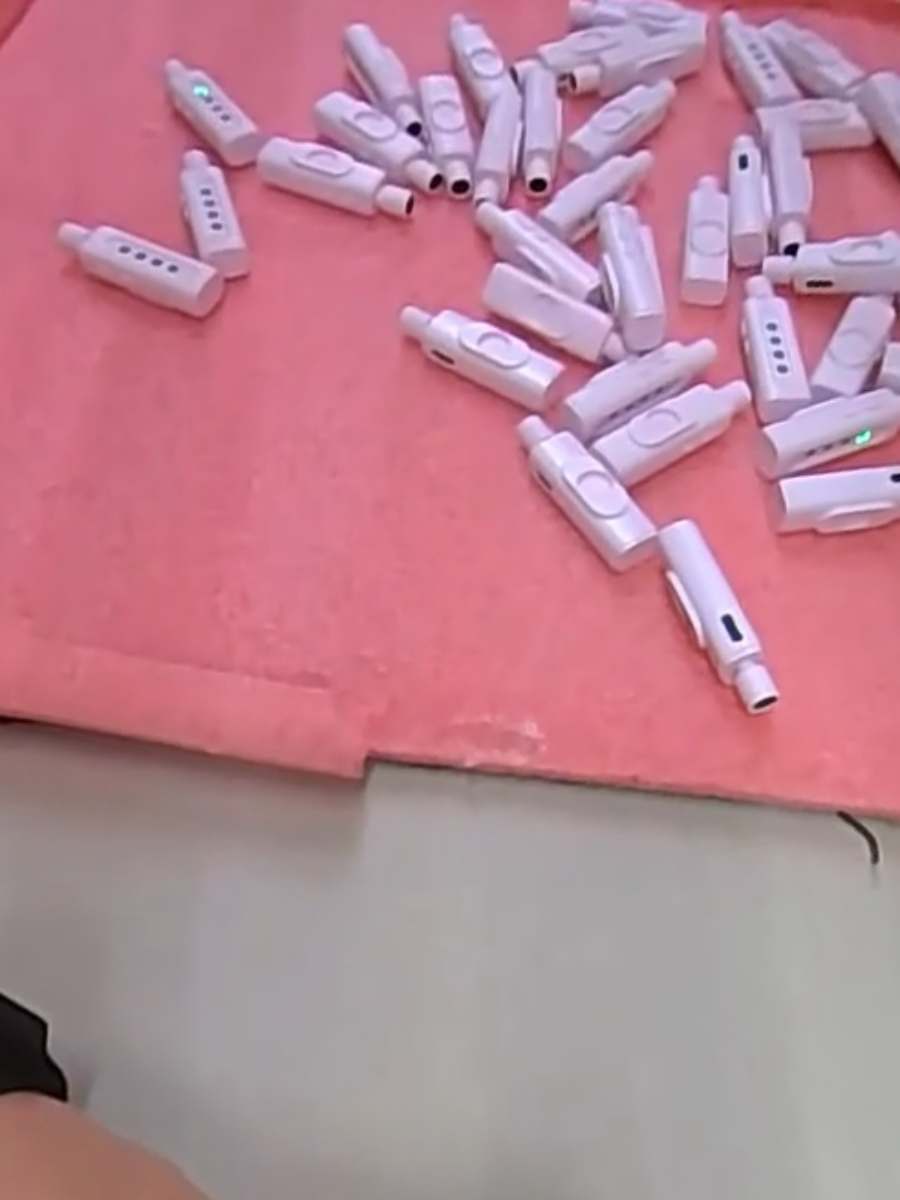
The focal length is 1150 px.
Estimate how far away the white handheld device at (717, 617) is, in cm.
31.1
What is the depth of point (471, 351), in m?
0.351
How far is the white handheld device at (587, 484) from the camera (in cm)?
33.4
